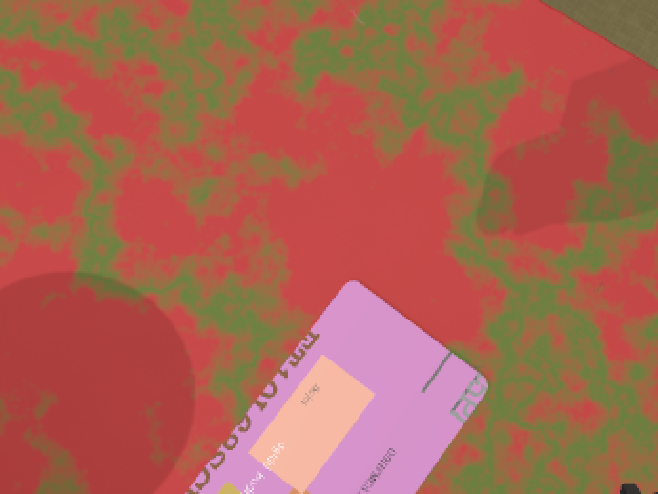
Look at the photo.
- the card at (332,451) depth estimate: 22 cm
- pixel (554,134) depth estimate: 24 cm
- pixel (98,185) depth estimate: 23 cm
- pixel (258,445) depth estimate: 22 cm
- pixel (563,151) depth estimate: 23 cm
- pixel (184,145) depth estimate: 23 cm
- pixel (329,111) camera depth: 24 cm
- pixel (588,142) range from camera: 24 cm
